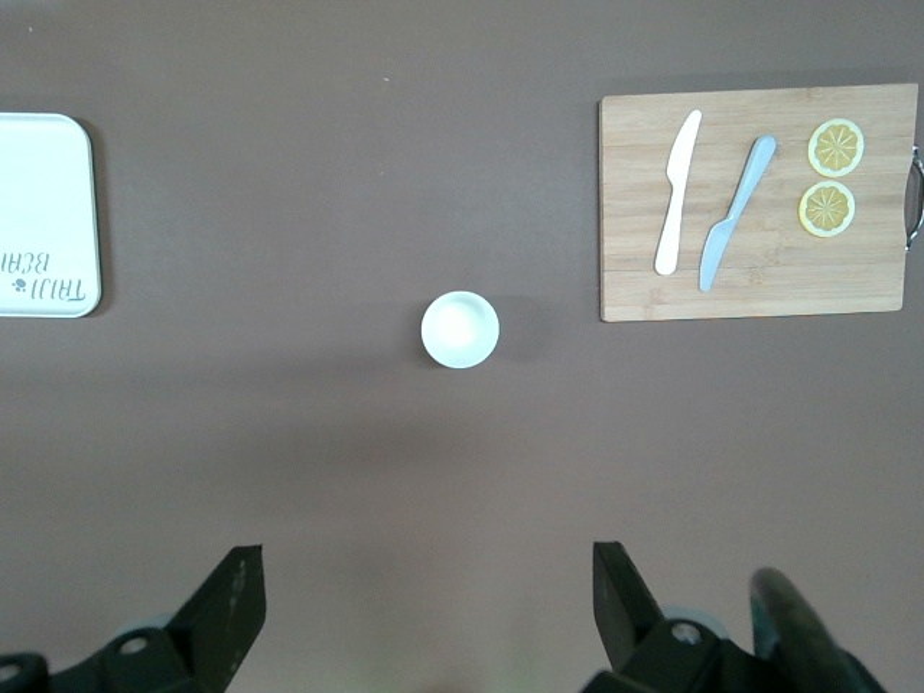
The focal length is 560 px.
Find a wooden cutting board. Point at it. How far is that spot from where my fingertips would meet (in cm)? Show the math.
Where the fingertips would meet: at (428, 552), depth: about 16.4 cm
Wooden cutting board: at (777, 270), depth: about 60.6 cm
Forward = object depth - fingertip depth = 60.6 - 16.4 = 44.2 cm
Right of the fingertips: about 35.1 cm
Down from the fingertips: about -14.5 cm
Total distance = sqrt(forward^2 + right^2 + down^2) = sqrt(44.2^2 + 35.1^2 + (-14.5)^2) = 58.3 cm
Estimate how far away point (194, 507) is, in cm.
66.6
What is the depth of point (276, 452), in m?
0.655
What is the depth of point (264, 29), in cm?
59.0
